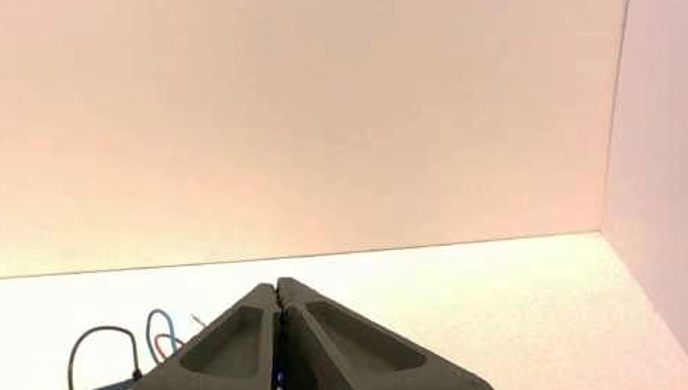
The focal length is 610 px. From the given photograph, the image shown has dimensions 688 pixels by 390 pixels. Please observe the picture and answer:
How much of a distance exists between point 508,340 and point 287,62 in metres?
0.331

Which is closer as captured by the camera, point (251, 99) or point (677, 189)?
point (677, 189)

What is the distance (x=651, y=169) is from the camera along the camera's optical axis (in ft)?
1.929

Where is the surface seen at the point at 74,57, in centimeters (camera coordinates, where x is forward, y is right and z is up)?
(57.4, -27.0, 13.8)

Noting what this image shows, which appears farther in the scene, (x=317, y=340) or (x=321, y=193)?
(x=321, y=193)

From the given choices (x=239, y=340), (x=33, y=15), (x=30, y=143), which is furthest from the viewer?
(x=30, y=143)

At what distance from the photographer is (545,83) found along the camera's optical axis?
62.3 cm

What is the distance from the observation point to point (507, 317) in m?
0.606

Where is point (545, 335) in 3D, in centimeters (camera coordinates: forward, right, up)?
(58.6, 17.8, -12.7)

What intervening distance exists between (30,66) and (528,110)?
0.502 m

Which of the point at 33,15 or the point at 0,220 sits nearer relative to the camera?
the point at 33,15

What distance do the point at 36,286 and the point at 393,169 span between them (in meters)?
0.443

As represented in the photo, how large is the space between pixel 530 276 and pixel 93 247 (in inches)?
18.99

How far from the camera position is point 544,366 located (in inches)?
21.80

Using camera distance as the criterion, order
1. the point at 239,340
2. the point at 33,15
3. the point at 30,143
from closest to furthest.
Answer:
the point at 239,340
the point at 33,15
the point at 30,143

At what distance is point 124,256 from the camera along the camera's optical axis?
0.692 meters

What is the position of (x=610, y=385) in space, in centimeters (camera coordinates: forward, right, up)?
(53.5, 21.2, -15.5)

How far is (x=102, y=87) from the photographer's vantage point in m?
0.591

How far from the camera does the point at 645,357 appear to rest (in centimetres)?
55.8

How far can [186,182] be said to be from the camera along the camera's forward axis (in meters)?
0.649

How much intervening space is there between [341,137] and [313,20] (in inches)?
4.90

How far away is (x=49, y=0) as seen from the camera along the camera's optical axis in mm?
546

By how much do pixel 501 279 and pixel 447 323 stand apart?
0.281 feet
